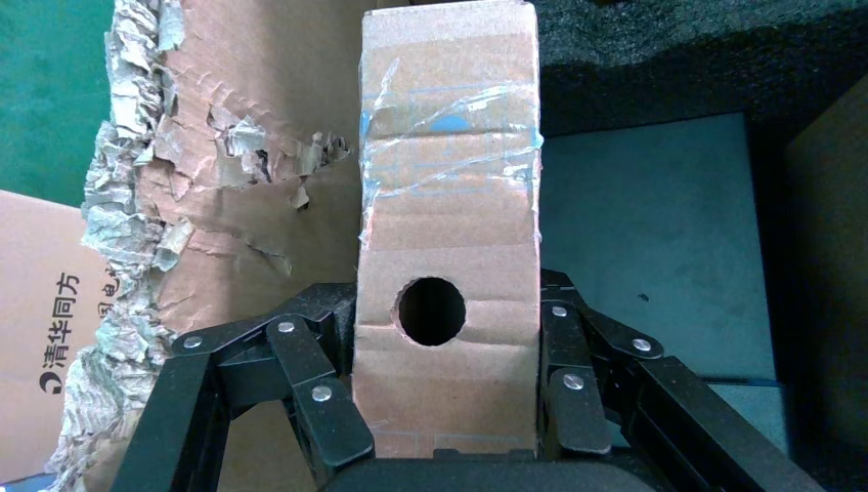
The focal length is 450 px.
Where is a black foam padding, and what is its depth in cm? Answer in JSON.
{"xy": [649, 60], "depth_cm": 24.8}
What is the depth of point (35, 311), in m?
0.676
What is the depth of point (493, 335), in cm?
12.5
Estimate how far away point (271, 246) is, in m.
0.179
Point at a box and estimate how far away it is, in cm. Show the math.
Pixel: (460, 200)
Endpoints: (362, 226), (537, 230)
Span in the image = √((537 − 362)² + (230 − 226)²) = 175 px
Actual span ≈ 5.2 cm
Distance from the camera = focal length × actual span / span in the image = 450 × 5.2 / 175 = 13.4 cm
